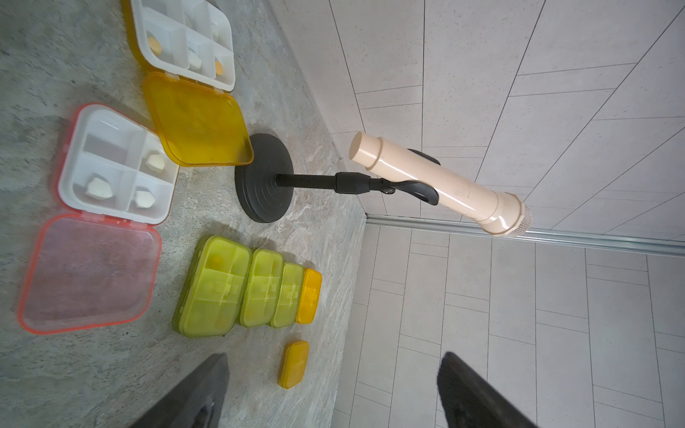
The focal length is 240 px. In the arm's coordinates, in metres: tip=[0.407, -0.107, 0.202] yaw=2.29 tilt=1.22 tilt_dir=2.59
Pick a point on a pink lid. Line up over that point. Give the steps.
Pink lid: pixel (89, 284)
Going straight down, the gripper lands at: (76, 287)
Error right in the image ≈ 0.006 m
Error up in the image ≈ -0.002 m
Image right, in the arm's axes = (cos(yaw), sin(yaw)) = (cos(2.29), sin(2.29)) = (-0.659, 0.752)
Image up, in the arm's axes = (-sin(yaw), cos(yaw)) = (-0.752, -0.659)
Move = error right * image right + error up * image up = 0.006 * (-0.659, 0.752) + (-0.002) * (-0.752, -0.659) = (-0.002, 0.006) m
New position = tip + move = (0.407, -0.107) + (-0.002, 0.006) = (0.405, -0.101) m
Distance to move = sqrt((-0.002)^2 + 0.006^2) = 0.006 m
Lined up already (within 0.02 m)? 0.006 < 0.02, so yes
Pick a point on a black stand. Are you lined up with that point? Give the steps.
Black stand: pixel (267, 180)
Going straight down, the gripper lands at: (76, 287)
Error right in the image ≈ 0.184 m
Error up in the image ≈ 0.062 m
Image right, in the arm's axes = (cos(yaw), sin(yaw)) = (cos(2.29), sin(2.29)) = (-0.659, 0.752)
Image up, in the arm's axes = (-sin(yaw), cos(yaw)) = (-0.752, -0.659)
Move = error right * image right + error up * image up = 0.184 * (-0.659, 0.752) + 0.062 * (-0.752, -0.659) = (-0.168, 0.098) m
New position = tip + move = (0.407, -0.107) + (-0.168, 0.098) = (0.239, -0.009) m
Distance to move = sqrt((-0.168)^2 + 0.098^2) = 0.194 m
Lined up (within 0.02 m)? 0.194 >= 0.02, so no
